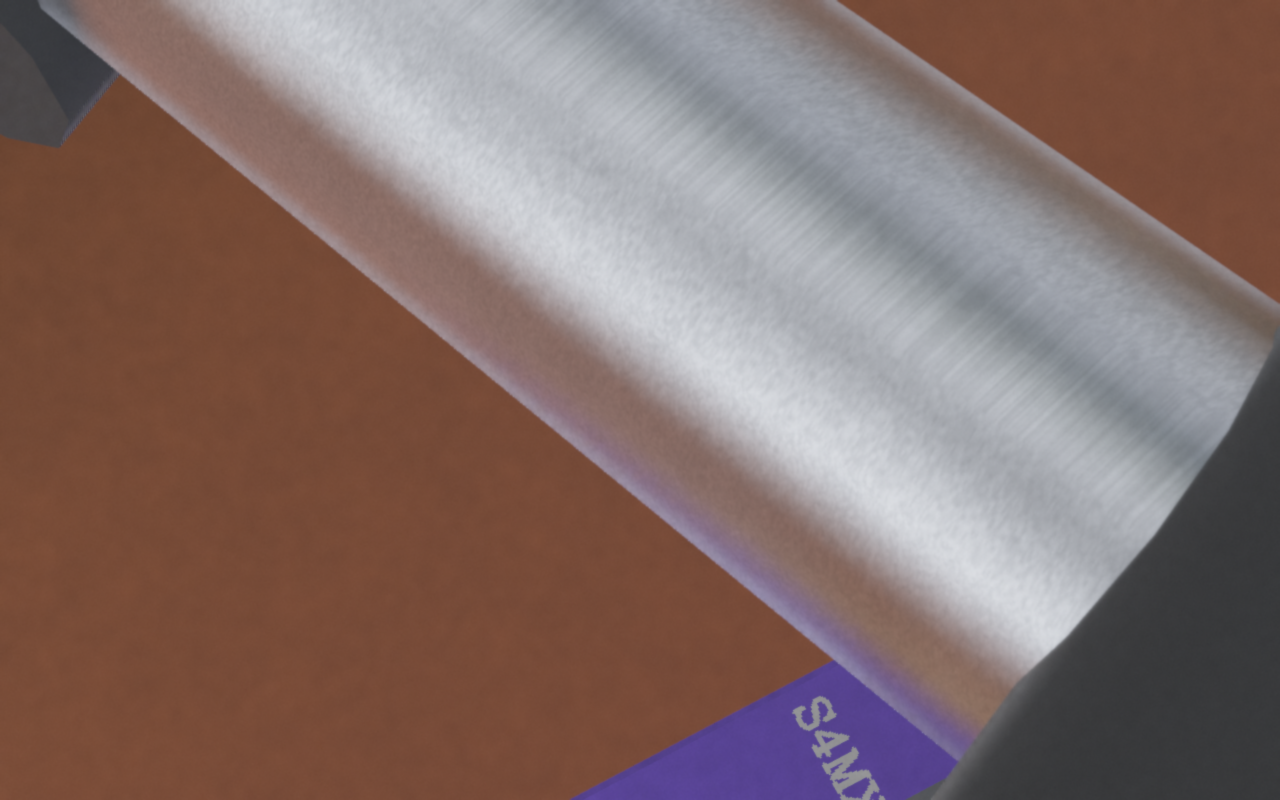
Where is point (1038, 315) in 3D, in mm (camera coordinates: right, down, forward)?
(58, -12, 700)

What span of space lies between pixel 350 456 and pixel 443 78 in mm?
1271

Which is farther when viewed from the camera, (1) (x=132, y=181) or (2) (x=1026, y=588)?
(1) (x=132, y=181)

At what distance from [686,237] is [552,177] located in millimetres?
30

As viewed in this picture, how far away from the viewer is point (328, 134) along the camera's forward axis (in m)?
0.793

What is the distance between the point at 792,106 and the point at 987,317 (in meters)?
0.057

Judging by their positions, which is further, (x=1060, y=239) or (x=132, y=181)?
(x=132, y=181)

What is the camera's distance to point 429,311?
790mm

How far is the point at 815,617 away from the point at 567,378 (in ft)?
0.198

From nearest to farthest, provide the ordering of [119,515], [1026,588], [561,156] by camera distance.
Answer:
[1026,588] → [561,156] → [119,515]

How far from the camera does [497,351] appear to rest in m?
0.774

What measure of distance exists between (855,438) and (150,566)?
1.341 m

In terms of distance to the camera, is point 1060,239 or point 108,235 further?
point 108,235

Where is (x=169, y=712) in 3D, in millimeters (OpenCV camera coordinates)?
(-195, 130, 2005)

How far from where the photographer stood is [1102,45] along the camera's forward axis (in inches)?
82.52

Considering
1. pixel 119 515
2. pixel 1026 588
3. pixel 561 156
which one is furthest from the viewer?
pixel 119 515

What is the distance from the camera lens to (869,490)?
70.3cm

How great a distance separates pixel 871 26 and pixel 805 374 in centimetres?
8.3

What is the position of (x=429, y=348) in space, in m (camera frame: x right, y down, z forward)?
(-0.090, -0.022, 2.053)

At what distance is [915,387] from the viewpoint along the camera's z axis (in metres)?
0.701

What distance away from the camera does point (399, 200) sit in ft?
2.561

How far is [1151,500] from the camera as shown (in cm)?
67.4

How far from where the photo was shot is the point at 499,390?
2.048m
